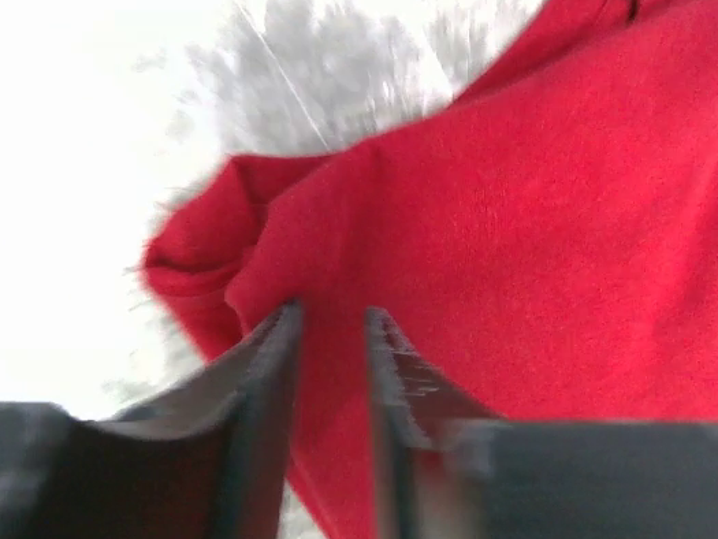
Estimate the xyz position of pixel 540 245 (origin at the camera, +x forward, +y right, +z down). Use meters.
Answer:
(0.190, 0.064, -0.009)

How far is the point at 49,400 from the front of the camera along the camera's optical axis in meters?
0.149

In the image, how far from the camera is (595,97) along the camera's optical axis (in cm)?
18.2

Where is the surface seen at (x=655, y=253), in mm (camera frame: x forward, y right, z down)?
(207, 115, -6)

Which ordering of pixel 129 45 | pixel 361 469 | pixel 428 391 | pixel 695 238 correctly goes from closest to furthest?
pixel 428 391 < pixel 129 45 < pixel 361 469 < pixel 695 238

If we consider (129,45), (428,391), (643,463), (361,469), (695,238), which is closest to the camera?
(643,463)

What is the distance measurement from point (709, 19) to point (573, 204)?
83 mm

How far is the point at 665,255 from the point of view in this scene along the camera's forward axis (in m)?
0.209

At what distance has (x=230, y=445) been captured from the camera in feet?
0.247

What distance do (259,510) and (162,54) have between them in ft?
0.378

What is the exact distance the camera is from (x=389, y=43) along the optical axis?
161mm

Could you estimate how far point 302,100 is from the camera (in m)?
0.156

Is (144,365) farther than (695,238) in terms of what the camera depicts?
No

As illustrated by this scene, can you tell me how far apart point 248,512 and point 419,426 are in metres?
0.037

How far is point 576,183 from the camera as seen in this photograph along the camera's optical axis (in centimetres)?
18.8

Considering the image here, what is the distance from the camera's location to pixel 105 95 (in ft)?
0.451

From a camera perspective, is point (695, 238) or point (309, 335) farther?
point (695, 238)

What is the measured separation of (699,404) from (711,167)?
10.0 cm

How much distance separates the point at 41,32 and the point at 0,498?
0.441ft

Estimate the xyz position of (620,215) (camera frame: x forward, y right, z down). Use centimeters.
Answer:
(19.8, 9.7, -2.0)

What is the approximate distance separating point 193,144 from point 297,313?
0.183ft

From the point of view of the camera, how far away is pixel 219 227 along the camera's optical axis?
15.1cm

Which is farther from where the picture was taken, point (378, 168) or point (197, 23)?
point (378, 168)
